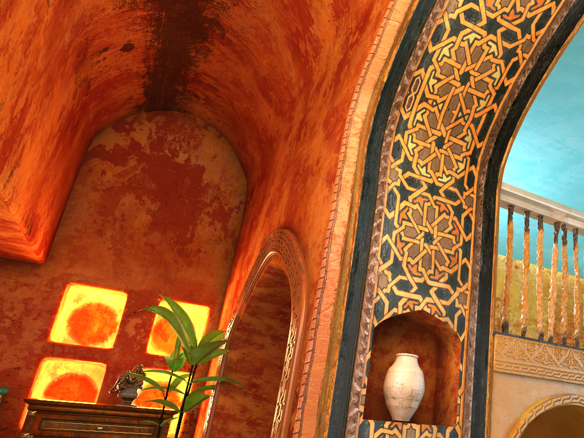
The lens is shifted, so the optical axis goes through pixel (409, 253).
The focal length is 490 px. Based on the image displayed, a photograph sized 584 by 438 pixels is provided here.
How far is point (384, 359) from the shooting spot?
3081 millimetres

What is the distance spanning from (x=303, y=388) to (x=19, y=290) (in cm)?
492

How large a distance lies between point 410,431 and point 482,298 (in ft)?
3.21

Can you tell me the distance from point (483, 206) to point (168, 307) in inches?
206

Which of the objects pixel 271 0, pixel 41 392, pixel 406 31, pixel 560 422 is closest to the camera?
pixel 406 31

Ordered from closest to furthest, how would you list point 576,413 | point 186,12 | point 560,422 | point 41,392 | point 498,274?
point 576,413, point 560,422, point 186,12, point 41,392, point 498,274

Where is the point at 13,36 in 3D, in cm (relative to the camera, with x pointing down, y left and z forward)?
(-138, 254, 309)

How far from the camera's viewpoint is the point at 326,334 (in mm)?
2656

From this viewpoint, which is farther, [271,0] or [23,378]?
[23,378]

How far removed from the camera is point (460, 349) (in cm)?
307

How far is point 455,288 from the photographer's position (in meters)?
3.16

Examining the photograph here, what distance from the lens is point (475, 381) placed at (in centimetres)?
306

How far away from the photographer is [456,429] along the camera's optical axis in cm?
292

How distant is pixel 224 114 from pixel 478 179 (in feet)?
15.3

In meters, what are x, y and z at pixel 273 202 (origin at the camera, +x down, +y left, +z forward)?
(-0.55, 1.44, 5.14)

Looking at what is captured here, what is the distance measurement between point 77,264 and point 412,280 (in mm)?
4953

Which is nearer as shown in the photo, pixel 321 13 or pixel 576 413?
pixel 576 413

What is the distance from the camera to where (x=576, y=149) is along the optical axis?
5544 millimetres

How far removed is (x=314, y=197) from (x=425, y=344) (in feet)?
4.57

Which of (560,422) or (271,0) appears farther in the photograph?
(271,0)

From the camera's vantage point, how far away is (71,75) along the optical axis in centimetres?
458

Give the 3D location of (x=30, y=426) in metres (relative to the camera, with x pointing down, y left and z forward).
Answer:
(1.72, 3.76, 4.86)

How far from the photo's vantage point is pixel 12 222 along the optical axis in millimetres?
4294
